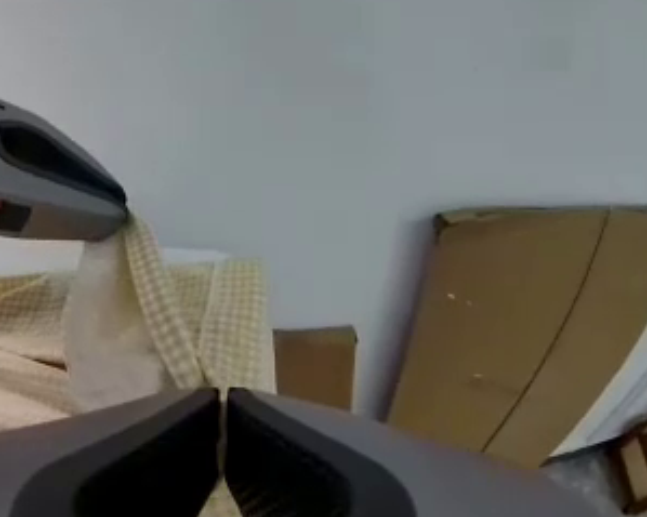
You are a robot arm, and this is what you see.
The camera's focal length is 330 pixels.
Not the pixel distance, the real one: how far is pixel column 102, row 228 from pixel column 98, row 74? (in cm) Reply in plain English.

From pixel column 102, row 228 to pixel column 98, row 74 it is 29.7 cm.

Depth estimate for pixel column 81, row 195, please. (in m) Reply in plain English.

The camera is separated from pixel column 81, row 195 by 0.143 m.

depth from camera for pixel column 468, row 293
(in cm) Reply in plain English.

The estimated depth of pixel column 468, row 293 from the camera is 50.0 cm.

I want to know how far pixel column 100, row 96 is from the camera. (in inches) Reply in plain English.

From the lens, pixel column 100, row 96 is about 12.6 in away.

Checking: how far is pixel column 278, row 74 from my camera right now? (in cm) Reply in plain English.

Pixel column 278, row 74 sits 34.2 cm from the camera.

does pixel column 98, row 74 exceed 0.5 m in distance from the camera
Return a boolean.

false

